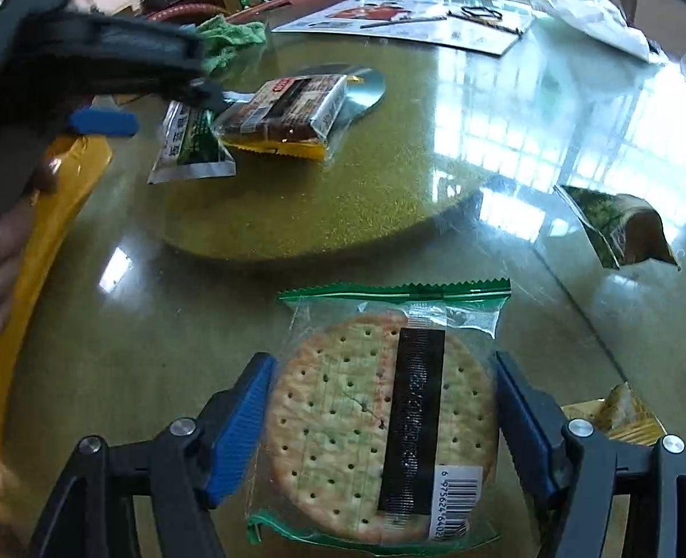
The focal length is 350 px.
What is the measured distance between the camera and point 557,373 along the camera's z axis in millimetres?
126

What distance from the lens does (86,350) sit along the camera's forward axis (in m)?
0.170

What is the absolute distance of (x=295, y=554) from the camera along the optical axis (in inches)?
4.27

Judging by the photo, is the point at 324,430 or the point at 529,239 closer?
the point at 324,430

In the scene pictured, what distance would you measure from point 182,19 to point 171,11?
0.240ft

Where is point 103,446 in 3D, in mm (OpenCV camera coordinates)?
(-67, 45, 71)

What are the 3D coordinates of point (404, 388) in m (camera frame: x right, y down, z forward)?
(0.018, 0.032, 0.098)

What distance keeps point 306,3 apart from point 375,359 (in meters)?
0.625

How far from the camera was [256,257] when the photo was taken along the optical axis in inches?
6.72

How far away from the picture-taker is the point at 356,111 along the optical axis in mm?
220

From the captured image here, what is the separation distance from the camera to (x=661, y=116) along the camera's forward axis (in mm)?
197

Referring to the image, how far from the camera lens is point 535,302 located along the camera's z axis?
0.472 ft

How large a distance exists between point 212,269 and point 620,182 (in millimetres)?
255

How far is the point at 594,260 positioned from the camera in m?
0.146

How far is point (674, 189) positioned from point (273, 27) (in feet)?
1.660

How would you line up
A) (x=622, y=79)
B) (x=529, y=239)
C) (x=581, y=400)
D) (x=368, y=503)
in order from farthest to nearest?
(x=622, y=79) > (x=529, y=239) > (x=581, y=400) > (x=368, y=503)

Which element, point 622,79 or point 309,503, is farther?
point 622,79

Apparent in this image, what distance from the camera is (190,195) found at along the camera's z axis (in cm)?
20.9

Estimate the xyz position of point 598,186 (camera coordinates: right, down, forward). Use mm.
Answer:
(153, -56, 165)

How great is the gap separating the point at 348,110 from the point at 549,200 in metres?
0.144

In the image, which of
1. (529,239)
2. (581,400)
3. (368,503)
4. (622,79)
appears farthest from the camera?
(622,79)

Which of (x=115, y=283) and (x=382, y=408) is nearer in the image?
(x=382, y=408)

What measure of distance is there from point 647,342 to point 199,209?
25.8cm
